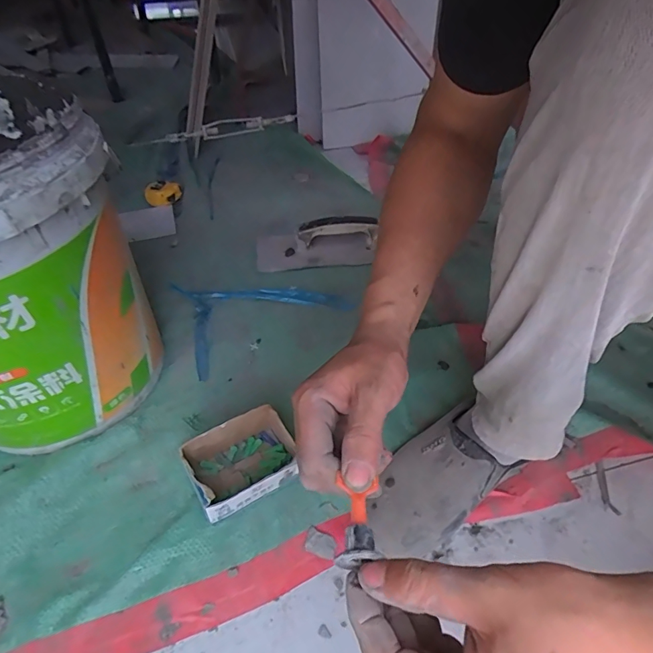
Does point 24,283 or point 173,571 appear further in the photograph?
point 173,571

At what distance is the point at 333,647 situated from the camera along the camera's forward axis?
0.424 metres

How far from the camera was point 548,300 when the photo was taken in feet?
0.953

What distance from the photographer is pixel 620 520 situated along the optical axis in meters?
0.505

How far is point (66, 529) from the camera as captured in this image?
0.502 meters

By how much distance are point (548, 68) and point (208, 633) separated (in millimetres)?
534

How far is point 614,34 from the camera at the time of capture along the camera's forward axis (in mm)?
177

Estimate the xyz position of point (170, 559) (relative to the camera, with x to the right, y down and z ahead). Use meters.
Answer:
(-0.168, 0.251, 0.472)

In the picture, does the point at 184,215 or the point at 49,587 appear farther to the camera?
the point at 184,215

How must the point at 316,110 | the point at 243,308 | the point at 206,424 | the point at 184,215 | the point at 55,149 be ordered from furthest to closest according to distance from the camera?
the point at 316,110, the point at 184,215, the point at 243,308, the point at 206,424, the point at 55,149

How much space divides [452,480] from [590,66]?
1.313 ft

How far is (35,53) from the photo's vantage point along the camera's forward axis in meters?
1.993

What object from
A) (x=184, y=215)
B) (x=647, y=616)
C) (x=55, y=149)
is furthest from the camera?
(x=184, y=215)

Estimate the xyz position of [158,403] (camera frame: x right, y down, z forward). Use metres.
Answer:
(-0.233, 0.108, 0.609)

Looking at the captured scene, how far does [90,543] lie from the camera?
49.2cm

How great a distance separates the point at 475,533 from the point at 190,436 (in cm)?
36.6

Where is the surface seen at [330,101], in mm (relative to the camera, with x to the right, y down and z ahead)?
(12, -616, 1200)

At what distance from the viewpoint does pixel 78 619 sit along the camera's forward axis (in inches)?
17.32

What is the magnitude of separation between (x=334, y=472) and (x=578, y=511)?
374mm

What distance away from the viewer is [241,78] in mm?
1630

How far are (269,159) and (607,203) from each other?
1132mm

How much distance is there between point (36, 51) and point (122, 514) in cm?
236.3

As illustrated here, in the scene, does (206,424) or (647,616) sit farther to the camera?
(206,424)
